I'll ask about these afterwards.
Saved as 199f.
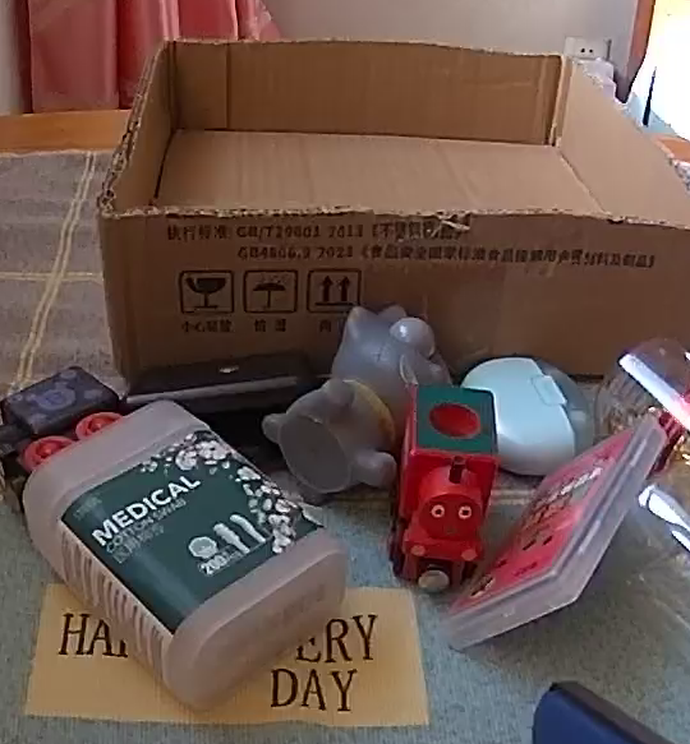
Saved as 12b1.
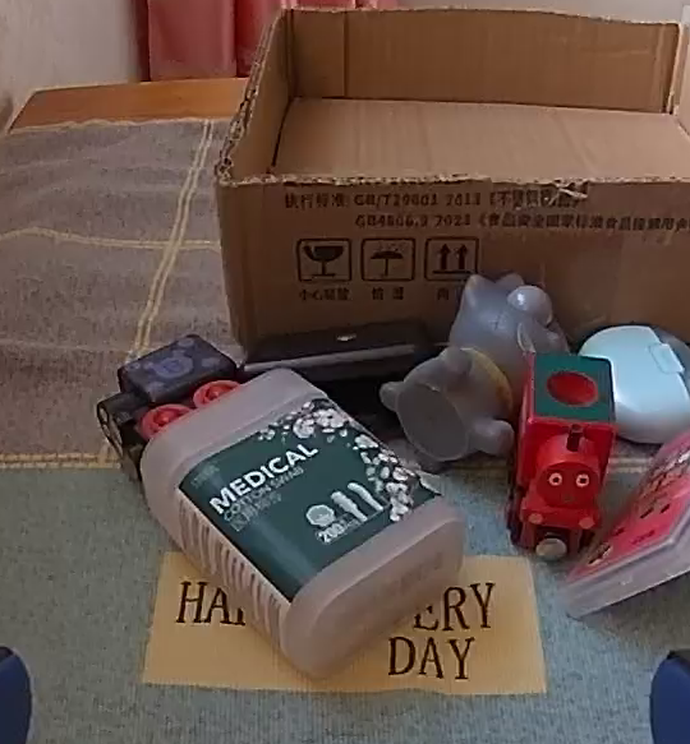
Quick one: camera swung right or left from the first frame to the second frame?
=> left
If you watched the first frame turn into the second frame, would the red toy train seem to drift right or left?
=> right
